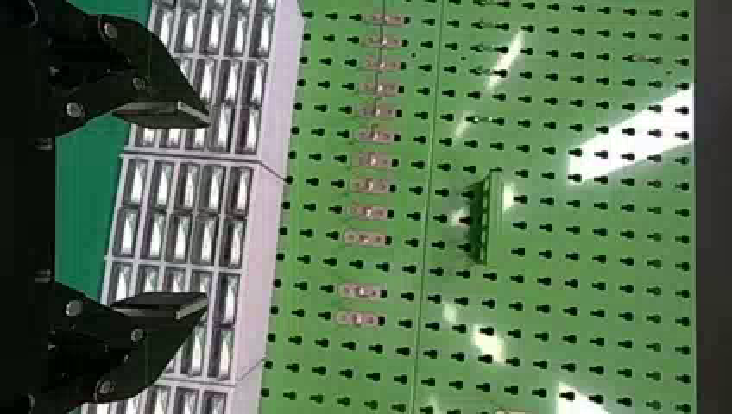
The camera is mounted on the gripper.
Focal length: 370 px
Prompt: Determine the distance from the spot at pixel <492, 335> to the spot at pixel <706, 356>. In cm, please. Round it.
Response: approx. 43 centimeters

Prompt: Determine the distance from the spot at pixel <705, 285> to the spot at pixel <261, 71>. In cm, please. Round it.
Response: approx. 94 centimeters

Prompt: Determine the distance from the spot at pixel <268, 18> to the spot at pixel <330, 37>. In cm, please. Round it.
Response: approx. 20 centimeters

Prompt: Which is further off, the spot at pixel <261, 71> or the spot at pixel <330, 37>?
Response: the spot at pixel <330, 37>

Prompt: Range to the spot at pixel <451, 150>, in cm? Round it.
Response: approx. 72 centimeters

Prompt: I'm trying to tell which is farther from the camera, the spot at pixel <706, 356> or the spot at pixel <268, 18>.
Response: the spot at pixel <706, 356>

